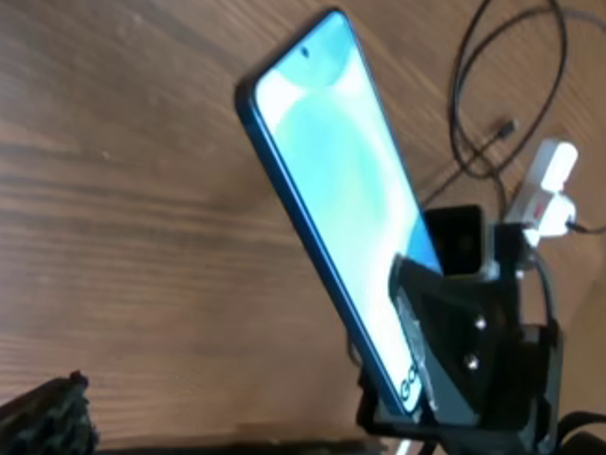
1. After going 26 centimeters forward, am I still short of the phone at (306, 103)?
nope
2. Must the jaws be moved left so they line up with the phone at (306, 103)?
yep
